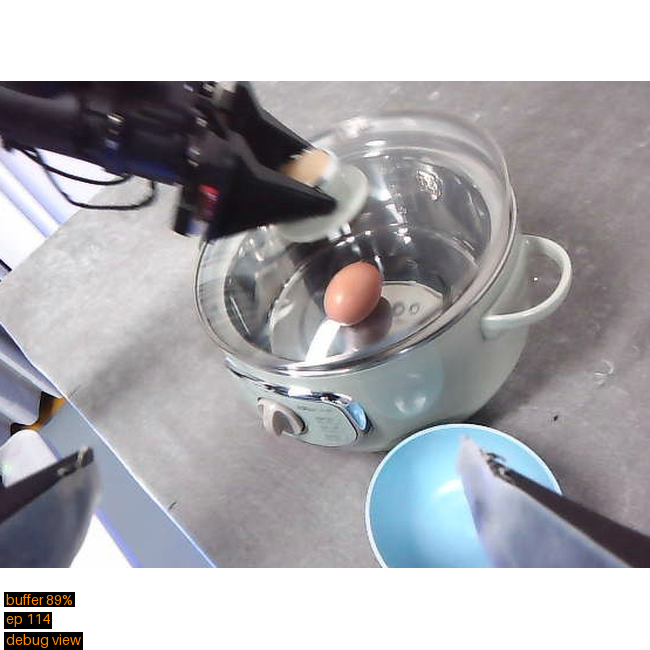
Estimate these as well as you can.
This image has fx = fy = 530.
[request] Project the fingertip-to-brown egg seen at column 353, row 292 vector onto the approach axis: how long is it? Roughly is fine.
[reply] approximately 30 cm
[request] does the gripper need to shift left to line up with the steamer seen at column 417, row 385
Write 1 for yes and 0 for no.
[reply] 0
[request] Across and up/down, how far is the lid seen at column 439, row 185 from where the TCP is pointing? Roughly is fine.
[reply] right 12 cm, then up 5 cm
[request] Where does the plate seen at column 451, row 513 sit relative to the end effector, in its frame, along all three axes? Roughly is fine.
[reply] right 12 cm, then down 17 cm, then forward 20 cm
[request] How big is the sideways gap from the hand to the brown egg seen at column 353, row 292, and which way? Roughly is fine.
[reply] right 6 cm
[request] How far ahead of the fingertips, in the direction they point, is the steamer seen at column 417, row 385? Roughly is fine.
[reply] approximately 20 cm
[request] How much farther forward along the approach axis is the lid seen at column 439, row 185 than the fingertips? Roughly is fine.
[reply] approximately 32 cm
